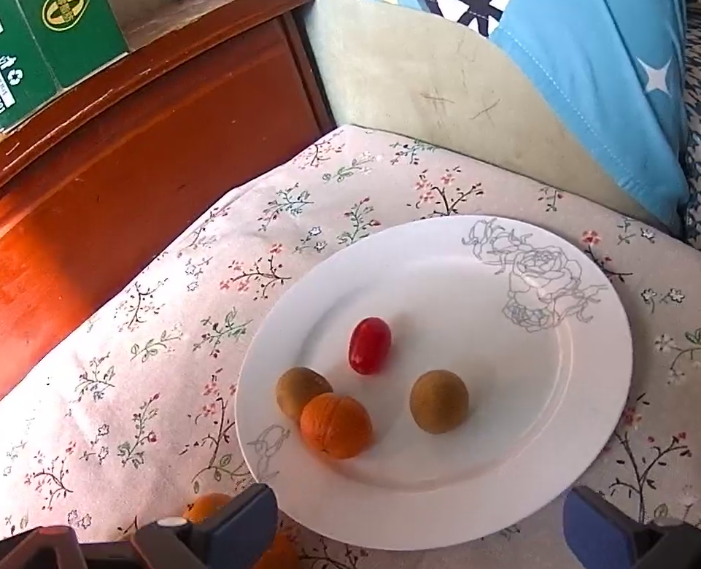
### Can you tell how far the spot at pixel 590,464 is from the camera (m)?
0.193 metres

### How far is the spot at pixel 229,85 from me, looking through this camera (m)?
0.438 metres

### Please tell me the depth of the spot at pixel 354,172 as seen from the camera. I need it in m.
0.434 metres

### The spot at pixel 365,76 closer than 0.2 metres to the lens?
Nope

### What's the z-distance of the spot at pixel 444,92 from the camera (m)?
0.376 metres

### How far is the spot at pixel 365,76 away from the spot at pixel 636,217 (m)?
0.251 metres

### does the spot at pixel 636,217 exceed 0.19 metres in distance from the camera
Yep

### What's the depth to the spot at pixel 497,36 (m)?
0.291 metres

